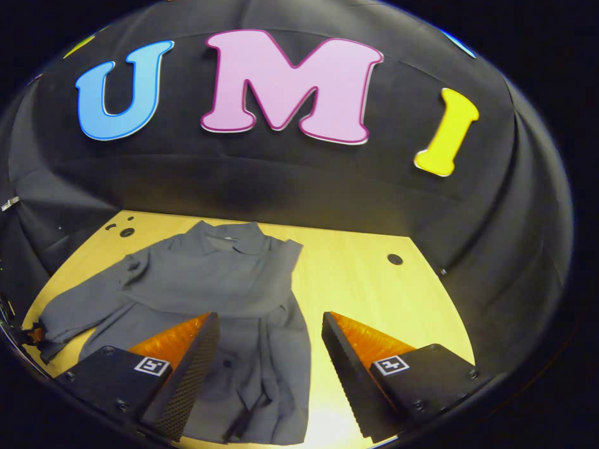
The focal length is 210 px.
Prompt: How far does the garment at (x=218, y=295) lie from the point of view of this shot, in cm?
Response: 36.1 centimetres from the camera.

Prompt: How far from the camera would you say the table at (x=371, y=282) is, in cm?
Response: The table at (x=371, y=282) sits about 48.7 centimetres away.

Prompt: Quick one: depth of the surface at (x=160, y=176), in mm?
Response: I'd say 447 millimetres.

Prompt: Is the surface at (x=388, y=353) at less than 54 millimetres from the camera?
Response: No.

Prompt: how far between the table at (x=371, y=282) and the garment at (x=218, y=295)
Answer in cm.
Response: Estimated: 36.9 centimetres.

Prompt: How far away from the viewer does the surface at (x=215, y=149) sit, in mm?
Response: Approximately 405 millimetres.

